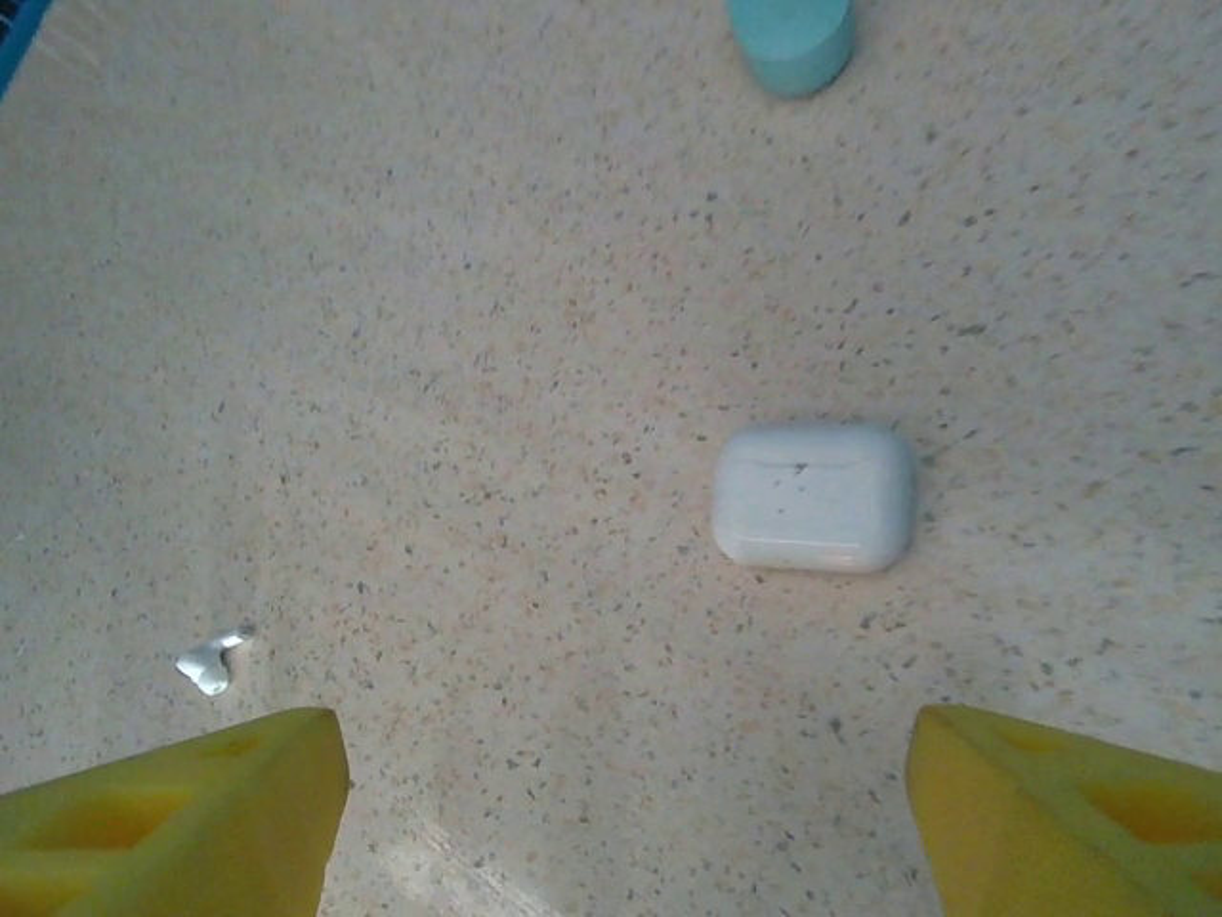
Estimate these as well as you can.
would the white charging case @ (814, 497) be more than 2.5 cm across
=> Yes.
Pick the nearer of the speckled table @ (478, 287) and the white charging case @ (814, 497).
=> The white charging case.
Find the distance between the white charging case @ (814, 497) and the teal case @ (791, 39). Give it in cm.
=> About 16.4 cm.
